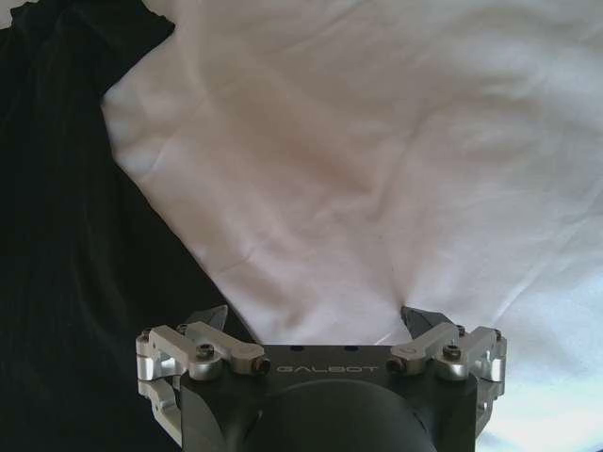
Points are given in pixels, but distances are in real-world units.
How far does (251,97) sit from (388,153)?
0.118 m

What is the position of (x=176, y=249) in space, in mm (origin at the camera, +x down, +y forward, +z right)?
(16, 272, -90)

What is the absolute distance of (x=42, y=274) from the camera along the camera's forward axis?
0.298 m

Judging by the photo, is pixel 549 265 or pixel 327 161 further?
pixel 327 161

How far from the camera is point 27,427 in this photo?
0.256 m

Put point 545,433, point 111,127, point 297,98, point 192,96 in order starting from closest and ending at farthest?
point 545,433, point 297,98, point 192,96, point 111,127

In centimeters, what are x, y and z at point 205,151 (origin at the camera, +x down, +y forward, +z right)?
(-6.0, 28.7, -7.2)

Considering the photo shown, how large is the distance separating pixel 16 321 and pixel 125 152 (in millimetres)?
163

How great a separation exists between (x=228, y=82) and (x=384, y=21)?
5.08 inches

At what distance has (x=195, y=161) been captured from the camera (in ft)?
0.947

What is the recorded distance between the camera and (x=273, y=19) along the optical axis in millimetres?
305

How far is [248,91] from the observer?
0.947 ft

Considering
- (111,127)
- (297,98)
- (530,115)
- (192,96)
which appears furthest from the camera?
(111,127)

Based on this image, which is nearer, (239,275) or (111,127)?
(239,275)

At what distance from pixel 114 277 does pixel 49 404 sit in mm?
97

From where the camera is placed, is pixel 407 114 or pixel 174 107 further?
pixel 174 107

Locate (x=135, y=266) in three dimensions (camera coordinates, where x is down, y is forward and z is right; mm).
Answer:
(28, 274, -122)

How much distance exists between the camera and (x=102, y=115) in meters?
0.350

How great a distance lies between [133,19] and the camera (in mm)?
382

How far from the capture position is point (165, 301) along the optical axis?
0.259m

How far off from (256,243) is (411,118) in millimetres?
133

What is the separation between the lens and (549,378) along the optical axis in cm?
19.3
